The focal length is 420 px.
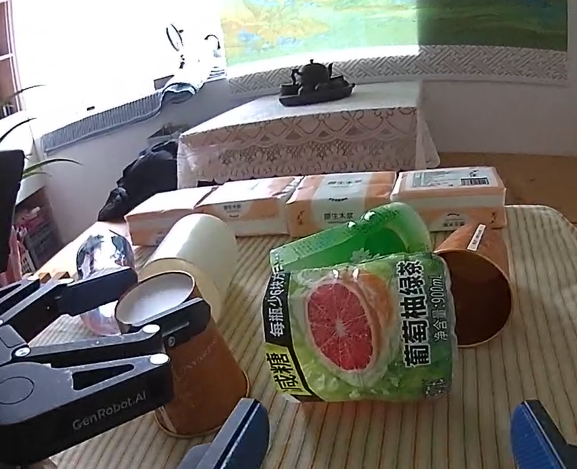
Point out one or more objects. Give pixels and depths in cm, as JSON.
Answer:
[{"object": "cup", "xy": [189, 361], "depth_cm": 22.5}]

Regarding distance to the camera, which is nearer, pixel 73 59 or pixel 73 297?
pixel 73 297

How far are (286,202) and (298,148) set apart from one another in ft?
2.406

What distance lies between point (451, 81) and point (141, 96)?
1501 millimetres

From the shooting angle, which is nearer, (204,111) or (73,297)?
(73,297)

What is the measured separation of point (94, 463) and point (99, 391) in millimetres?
151

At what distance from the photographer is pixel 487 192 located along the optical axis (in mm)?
372

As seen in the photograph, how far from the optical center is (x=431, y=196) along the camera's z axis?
39.1 centimetres

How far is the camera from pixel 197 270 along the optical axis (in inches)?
11.97

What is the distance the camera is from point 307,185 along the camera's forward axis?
471mm

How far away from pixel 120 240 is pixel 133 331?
24.9cm

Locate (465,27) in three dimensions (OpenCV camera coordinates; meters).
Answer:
(0.657, -0.877, 1.436)

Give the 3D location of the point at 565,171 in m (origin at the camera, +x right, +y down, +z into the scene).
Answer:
(1.051, -0.287, 1.343)

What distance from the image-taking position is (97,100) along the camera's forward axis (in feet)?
8.807

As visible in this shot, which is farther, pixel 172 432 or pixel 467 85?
pixel 467 85

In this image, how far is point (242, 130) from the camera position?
1180mm

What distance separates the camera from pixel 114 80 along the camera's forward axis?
8.480 feet

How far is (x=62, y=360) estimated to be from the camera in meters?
0.152
